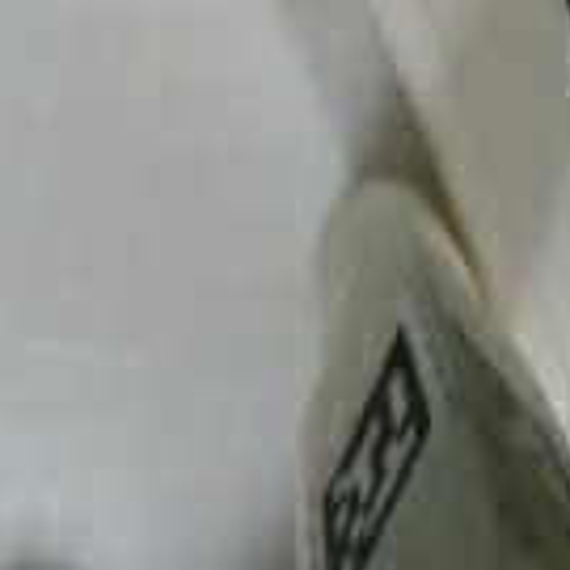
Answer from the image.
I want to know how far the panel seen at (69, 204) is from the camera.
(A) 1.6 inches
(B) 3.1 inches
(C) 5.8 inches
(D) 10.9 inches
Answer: C
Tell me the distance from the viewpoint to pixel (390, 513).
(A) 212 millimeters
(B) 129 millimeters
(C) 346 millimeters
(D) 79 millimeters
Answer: D
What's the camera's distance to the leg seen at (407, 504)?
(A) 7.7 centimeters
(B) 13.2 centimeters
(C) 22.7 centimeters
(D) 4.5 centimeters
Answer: A
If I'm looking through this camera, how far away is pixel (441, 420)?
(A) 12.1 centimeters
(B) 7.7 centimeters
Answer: B
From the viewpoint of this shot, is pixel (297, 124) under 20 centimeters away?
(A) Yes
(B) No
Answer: A
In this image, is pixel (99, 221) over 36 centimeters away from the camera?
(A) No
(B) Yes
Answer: A
